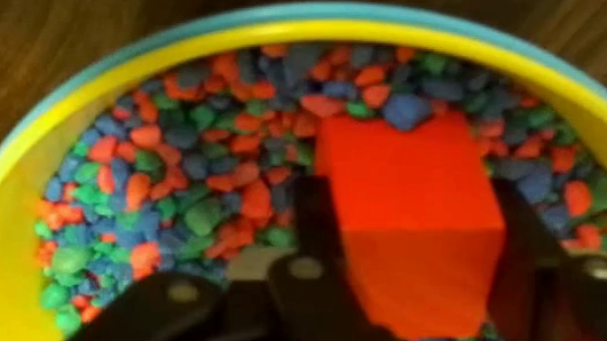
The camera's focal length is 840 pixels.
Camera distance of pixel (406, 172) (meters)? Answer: 0.166 meters.
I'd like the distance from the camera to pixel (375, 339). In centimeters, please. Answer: 10.3 centimeters.
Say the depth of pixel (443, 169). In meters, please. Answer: 0.167 meters.
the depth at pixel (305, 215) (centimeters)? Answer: 14.8 centimeters.
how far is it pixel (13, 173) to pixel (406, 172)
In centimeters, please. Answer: 8.3 centimeters.
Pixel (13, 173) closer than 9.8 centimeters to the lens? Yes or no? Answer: No.
